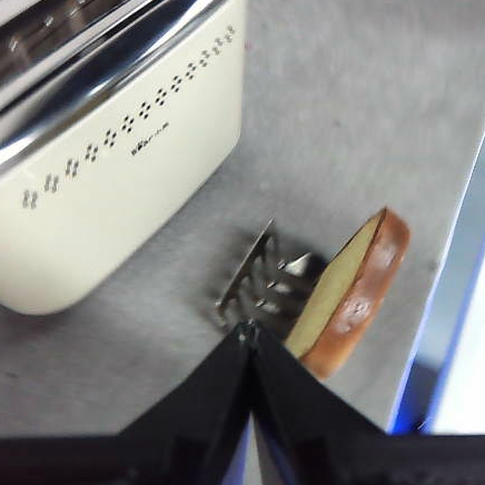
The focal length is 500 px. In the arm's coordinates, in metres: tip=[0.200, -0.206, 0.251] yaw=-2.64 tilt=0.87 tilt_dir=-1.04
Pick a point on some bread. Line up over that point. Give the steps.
Bread: pixel (346, 298)
Spot straight below the gripper: (267, 448)
Error right in the image ≈ 0.044 m
Error up in the image ≈ 0.052 m
Image right, in the arm's axes = (cos(yaw), sin(yaw)) = (cos(-2.64), sin(-2.64)) = (-0.877, -0.481)
Image up, in the arm's axes = (-sin(yaw), cos(yaw)) = (0.481, -0.877)
Move = error right × image right + error up × image up = 0.044 × (-0.877, -0.481) + 0.052 × (0.481, -0.877) = (-0.014, -0.067) m
New position = tip + move = (0.200, -0.206) + (-0.014, -0.067) = (0.186, -0.273) m
Length of the move = √((-0.014)² + (-0.067)²) = 0.068 m
Lined up already (within 0.02 m)? 0.068 ≥ 0.02, so no
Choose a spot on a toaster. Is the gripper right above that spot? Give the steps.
Toaster: pixel (65, 100)
Spot straight below the gripper: (267, 448)
Error right in the image ≈ -0.091 m
Error up in the image ≈ 0.136 m
Image right, in the arm's axes = (cos(yaw), sin(yaw)) = (cos(-2.64), sin(-2.64)) = (-0.877, -0.481)
Image up, in the arm's axes = (-sin(yaw), cos(yaw)) = (0.481, -0.877)
Move = error right × image right + error up × image up = -0.091 × (-0.877, -0.481) + 0.136 × (0.481, -0.877) = (0.145, -0.076) m
New position = tip + move = (0.200, -0.206) + (0.145, -0.076) = (0.345, -0.282) m
Length of the move = √(0.145² + (-0.076)²) = 0.164 m
Lined up (within 0.02 m)? 0.164 ≥ 0.02, so no
